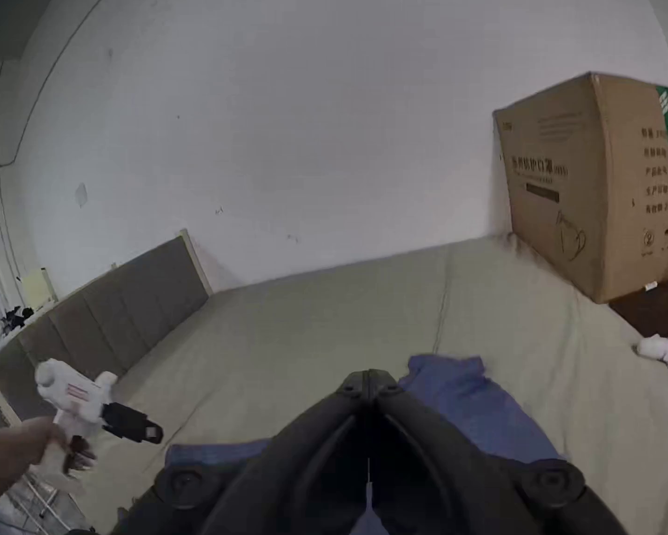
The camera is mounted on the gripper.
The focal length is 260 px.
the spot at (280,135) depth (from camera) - 99.3 cm
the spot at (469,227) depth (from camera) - 96.0 cm
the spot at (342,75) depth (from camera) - 84.6 cm
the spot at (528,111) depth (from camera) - 51.8 cm
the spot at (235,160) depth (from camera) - 108.0 cm
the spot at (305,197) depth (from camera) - 107.3 cm
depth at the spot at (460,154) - 86.2 cm
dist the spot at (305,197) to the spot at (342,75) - 51.8 cm
